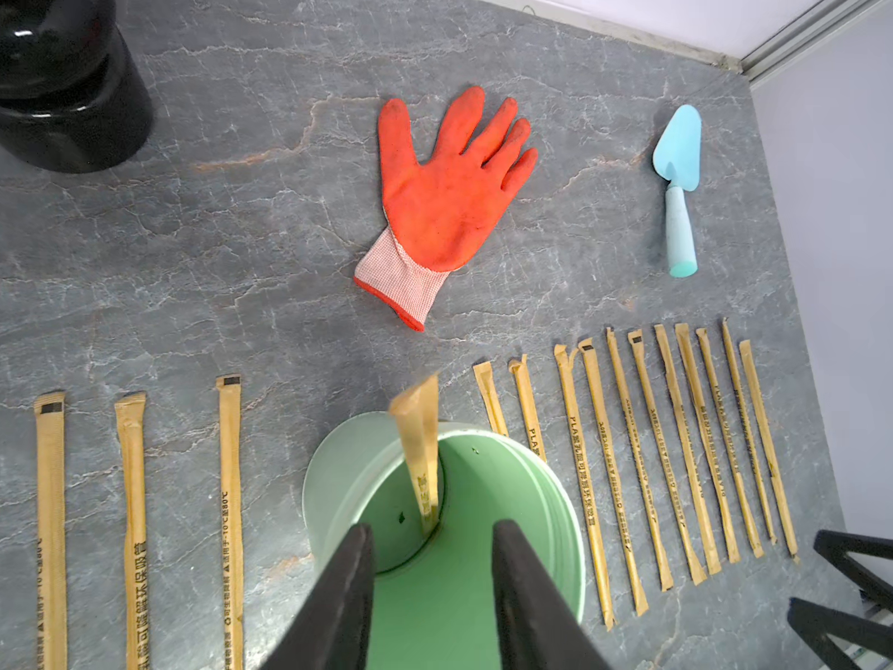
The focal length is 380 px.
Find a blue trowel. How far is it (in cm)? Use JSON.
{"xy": [675, 159], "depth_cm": 43.8}
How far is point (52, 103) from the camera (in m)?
0.194
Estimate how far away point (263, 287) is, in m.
0.272
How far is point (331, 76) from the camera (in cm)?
31.5
